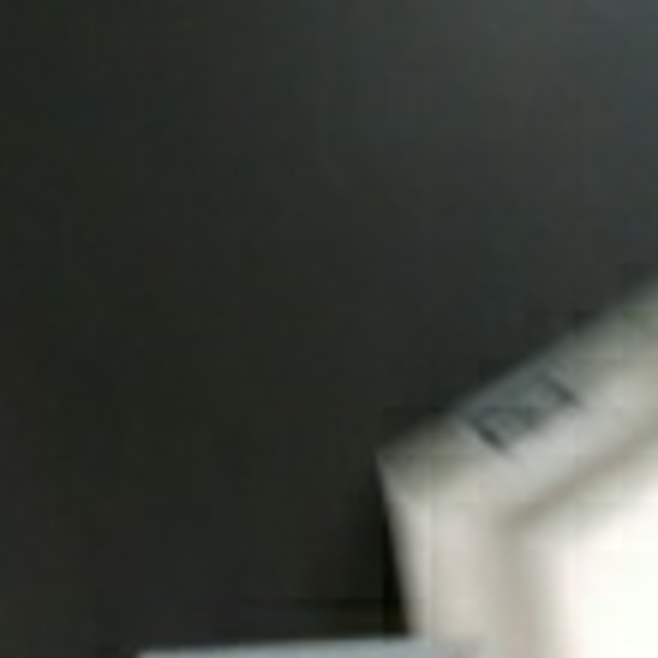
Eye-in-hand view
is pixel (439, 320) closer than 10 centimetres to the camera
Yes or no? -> no
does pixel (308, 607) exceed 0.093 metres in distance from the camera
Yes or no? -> yes
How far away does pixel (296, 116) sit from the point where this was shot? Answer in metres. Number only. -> 0.232
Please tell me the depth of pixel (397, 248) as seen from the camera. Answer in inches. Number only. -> 9.2
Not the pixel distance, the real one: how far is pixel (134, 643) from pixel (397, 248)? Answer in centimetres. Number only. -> 8.4
